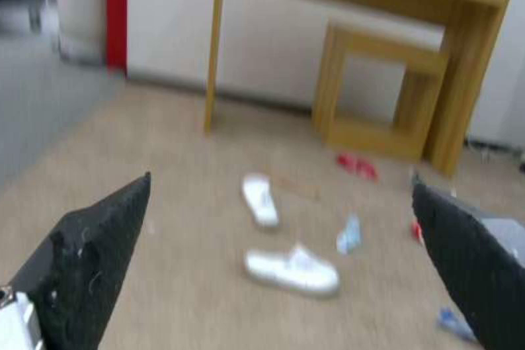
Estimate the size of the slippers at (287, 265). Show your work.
Physical size ≈ 26.6 cm
Endpoints: (245, 255), (339, 279)
Size in the image = √((339 - 245)² + (279 - 255)²) = 97 px
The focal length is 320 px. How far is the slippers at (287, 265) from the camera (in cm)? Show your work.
Depth = focal length × physical size / size in the image = 320 × 26.6 / 97 = 87.8 cm
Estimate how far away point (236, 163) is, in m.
1.41
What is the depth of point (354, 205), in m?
1.30
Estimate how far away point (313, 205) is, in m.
1.24
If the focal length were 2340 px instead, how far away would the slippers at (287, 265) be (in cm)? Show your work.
Depth = focal length × physical size / size in the image = 2340 × 26.6 / 97 = 641.7 cm
